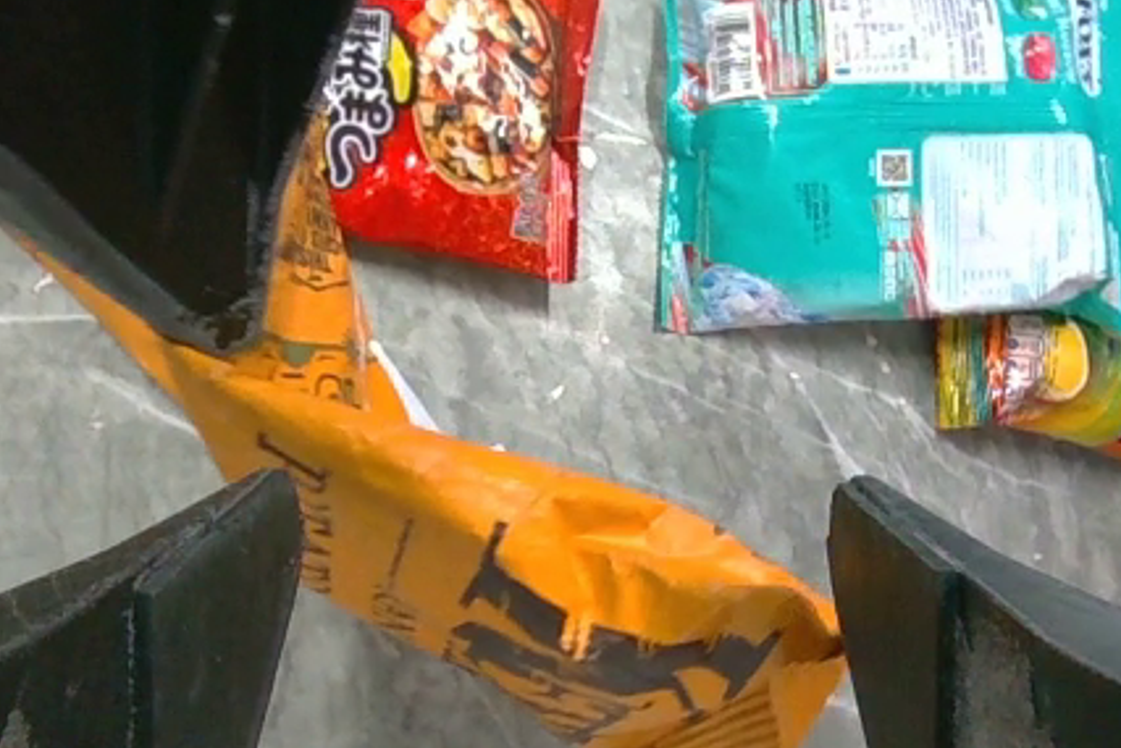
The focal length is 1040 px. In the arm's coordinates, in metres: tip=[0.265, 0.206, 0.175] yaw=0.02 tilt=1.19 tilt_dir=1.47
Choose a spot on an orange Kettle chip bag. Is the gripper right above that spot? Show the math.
Orange Kettle chip bag: pixel (626, 620)
Going straight down, the gripper lands at: (558, 501)
Gap right in the picture ~ 0.012 m
Gap up in the picture ~ -0.018 m
Picture right, in the arm's axes = (cos(yaw), sin(yaw)) = (cos(0.02), sin(0.02)) = (1.000, 0.020)
Picture up, in the arm's axes = (-sin(yaw), cos(yaw)) = (-0.020, 1.000)
Move = gap right * picture right + gap up * picture up = 0.012 * (1.000, 0.020) + (-0.018) * (-0.020, 1.000) = (0.012, -0.018) m
Target = tip + move = (0.265, 0.206) + (0.012, -0.018) = (0.277, 0.188) m
Length of the move = sqrt(0.012**2 + (-0.018)**2) = 0.022 m
Lined up (within 0.02 m)? 0.022 >= 0.02, so no
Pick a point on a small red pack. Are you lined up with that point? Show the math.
Small red pack: pixel (444, 127)
Going straight down, the gripper lands at: (558, 501)
Gap right in the picture ~ -0.004 m
Gap up in the picture ~ 0.135 m
Picture right, in the arm's axes = (cos(yaw), sin(yaw)) = (cos(0.02), sin(0.02)) = (1.000, 0.020)
Picture up, in the arm's axes = (-sin(yaw), cos(yaw)) = (-0.020, 1.000)
Move = gap right * picture right + gap up * picture up = -0.004 * (1.000, 0.020) + 0.135 * (-0.020, 1.000) = (-0.007, 0.135) m
Target = tip + move = (0.265, 0.206) + (-0.007, 0.135) = (0.258, 0.341) m
Length of the move = sqrt((-0.007)**2 + 0.135**2) = 0.135 m
Lined up (within 0.02 m)? 0.135 >= 0.02, so no
